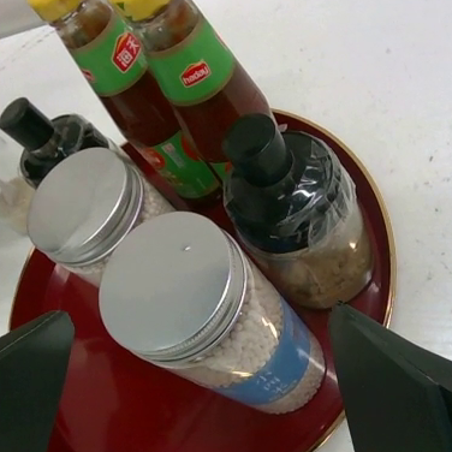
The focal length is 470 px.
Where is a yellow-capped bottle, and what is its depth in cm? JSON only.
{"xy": [203, 79], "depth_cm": 23.3}
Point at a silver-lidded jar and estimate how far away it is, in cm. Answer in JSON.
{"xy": [184, 301], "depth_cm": 16.7}
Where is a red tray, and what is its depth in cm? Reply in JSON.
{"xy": [149, 445], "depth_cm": 31.2}
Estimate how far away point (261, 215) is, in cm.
22.0
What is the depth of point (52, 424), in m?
0.131
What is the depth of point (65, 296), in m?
0.404
